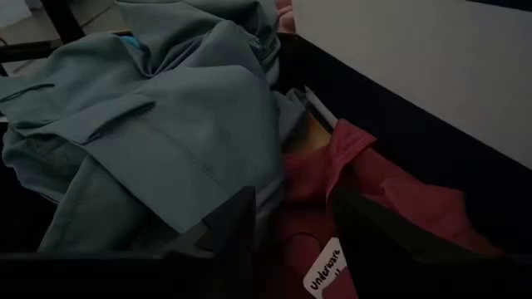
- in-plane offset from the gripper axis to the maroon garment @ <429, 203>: right 7.4cm, down 2.1cm
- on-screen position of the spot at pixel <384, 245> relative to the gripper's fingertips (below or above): below
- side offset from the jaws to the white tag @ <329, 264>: right 2.9cm
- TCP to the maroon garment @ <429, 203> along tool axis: 2.7cm
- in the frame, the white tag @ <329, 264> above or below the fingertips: below
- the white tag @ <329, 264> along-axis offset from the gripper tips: 4.4cm
